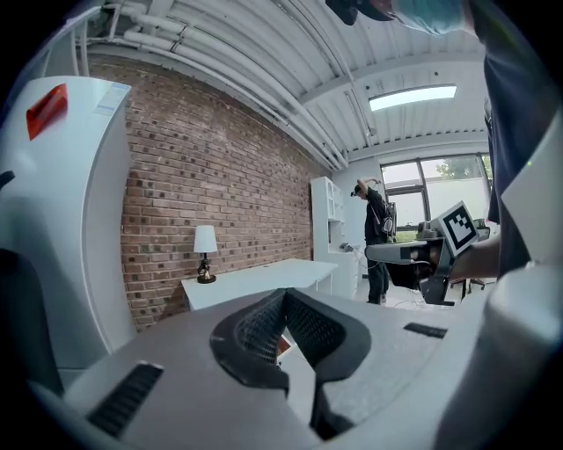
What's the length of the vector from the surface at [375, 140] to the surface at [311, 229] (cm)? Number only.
249.3
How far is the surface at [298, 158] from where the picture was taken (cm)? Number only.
207.5
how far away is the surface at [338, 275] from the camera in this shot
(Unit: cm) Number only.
175.9
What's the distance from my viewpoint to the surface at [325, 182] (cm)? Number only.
200.3
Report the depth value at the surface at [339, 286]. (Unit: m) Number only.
1.731
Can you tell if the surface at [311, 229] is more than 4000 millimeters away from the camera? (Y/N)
N
